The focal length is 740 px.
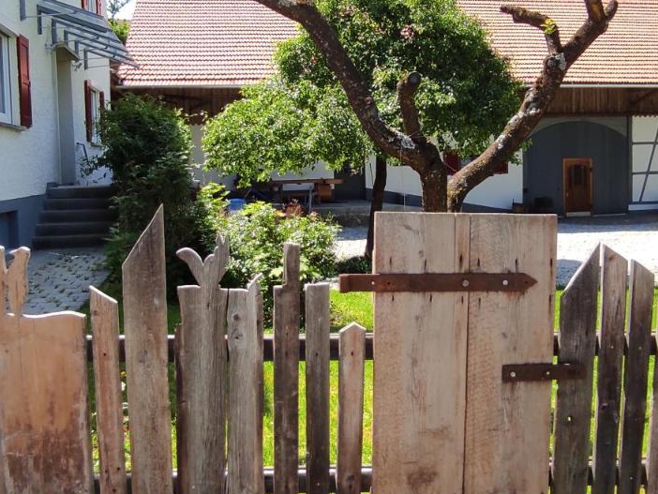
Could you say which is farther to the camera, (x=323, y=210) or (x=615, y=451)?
(x=323, y=210)

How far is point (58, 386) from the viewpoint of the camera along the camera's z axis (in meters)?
2.16

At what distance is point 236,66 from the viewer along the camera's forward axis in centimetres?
1663

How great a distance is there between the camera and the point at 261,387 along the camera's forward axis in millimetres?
2242

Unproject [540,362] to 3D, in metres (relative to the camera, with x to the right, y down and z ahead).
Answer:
(0.62, 0.33, 2.20)

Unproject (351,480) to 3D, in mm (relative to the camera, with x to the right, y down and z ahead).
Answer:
(68, 688, 2255)

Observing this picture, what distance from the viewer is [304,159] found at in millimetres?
9176

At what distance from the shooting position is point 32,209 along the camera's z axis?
423 inches

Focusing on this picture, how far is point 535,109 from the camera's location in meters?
3.32

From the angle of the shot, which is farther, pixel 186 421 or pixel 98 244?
pixel 98 244

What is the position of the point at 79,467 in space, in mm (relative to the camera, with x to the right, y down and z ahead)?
(-722, 634, 2199)

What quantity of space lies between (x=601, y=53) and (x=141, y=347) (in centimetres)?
1815

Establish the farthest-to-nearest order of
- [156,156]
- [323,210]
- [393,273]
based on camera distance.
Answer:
[323,210], [156,156], [393,273]

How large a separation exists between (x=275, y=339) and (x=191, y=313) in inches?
9.8

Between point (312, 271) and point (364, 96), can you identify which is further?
point (312, 271)

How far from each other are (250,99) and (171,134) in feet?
5.63

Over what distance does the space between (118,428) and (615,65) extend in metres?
17.8

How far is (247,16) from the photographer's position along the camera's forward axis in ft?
60.0

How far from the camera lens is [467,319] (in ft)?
7.12

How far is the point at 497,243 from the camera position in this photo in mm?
2146

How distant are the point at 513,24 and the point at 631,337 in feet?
57.1

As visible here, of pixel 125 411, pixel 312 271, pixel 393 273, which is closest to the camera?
pixel 393 273

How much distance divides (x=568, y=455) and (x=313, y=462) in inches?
30.5
